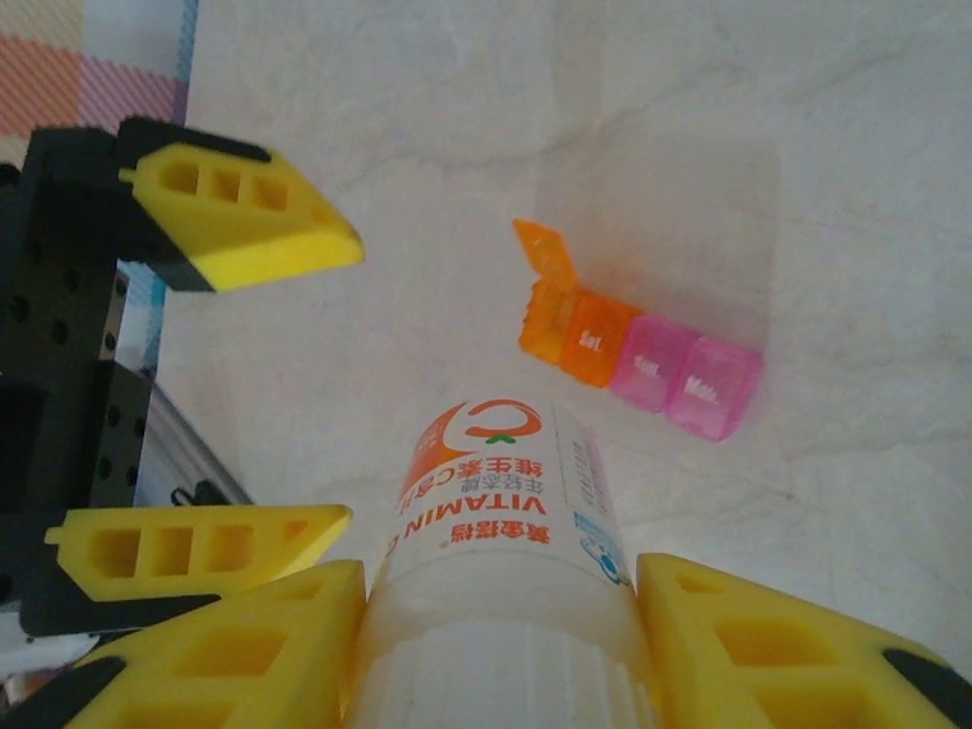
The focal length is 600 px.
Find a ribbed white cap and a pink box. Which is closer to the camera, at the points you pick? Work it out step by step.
Ribbed white cap: at (471, 672), depth ≈ 6.8 cm
Pink box: at (714, 388), depth ≈ 24.7 cm
Compare the depths: 6.8 < 24.7
Closer to the camera: ribbed white cap
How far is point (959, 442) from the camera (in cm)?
21.3
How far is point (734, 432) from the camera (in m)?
0.27
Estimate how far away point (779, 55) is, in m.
0.24
